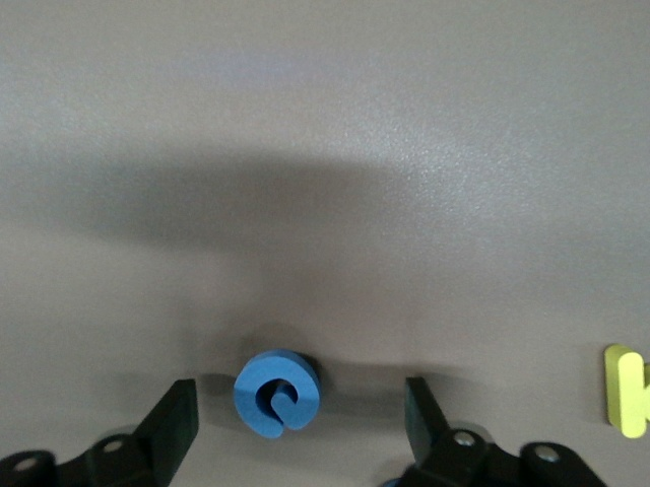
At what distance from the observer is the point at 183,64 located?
0.442ft

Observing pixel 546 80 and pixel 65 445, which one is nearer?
pixel 546 80

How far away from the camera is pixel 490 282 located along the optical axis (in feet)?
0.47

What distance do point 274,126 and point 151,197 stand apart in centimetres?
5.1

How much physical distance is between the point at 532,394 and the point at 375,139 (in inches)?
4.49

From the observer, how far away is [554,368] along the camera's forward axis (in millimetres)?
148

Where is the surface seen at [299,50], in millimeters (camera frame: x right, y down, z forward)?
(-10, -67, 133)

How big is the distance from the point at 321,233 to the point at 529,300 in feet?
0.27

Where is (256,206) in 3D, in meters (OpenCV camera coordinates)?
(-0.025, -0.014, 0.142)

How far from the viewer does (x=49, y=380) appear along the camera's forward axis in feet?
0.50

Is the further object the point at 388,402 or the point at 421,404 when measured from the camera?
the point at 388,402

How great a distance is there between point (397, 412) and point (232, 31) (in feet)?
0.50

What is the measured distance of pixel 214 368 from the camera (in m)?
0.15

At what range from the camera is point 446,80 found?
0.13m

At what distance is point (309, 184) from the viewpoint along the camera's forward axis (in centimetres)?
14.0

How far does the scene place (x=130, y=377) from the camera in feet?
0.50
